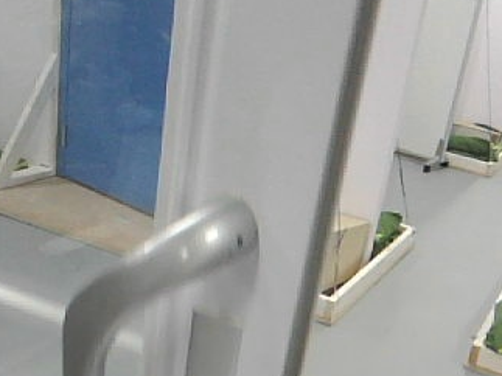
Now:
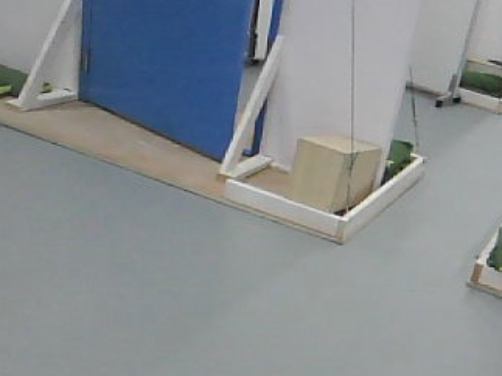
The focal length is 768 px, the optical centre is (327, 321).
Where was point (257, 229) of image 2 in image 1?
hidden
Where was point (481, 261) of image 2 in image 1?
[478, 343]
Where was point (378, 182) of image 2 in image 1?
[367, 257]
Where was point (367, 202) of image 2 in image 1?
[356, 279]
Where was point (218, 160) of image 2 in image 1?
hidden
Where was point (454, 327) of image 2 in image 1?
out of view
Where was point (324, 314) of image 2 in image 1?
out of view
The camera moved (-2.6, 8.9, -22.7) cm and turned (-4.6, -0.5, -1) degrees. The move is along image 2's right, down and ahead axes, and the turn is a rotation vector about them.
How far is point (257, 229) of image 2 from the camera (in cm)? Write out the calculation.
Match in image 1: hidden, so can't triangulate
Depth by eye ≈ 290.7 cm
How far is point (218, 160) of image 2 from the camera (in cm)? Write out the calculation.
Match in image 1: hidden, so can't triangulate
Depth by eye ≈ 342.6 cm
